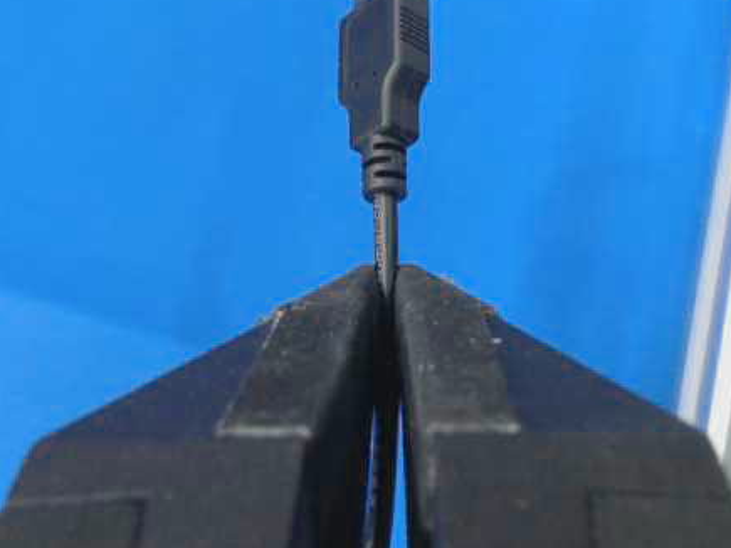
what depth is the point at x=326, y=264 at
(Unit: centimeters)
23.6 centimeters.
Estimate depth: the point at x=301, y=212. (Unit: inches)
9.5 inches.
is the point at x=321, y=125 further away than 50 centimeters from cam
No.
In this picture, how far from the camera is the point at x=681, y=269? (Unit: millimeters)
232 millimeters.
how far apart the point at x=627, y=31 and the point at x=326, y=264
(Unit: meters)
0.087 meters.
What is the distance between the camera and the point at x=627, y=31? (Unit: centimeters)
24.7 centimeters.
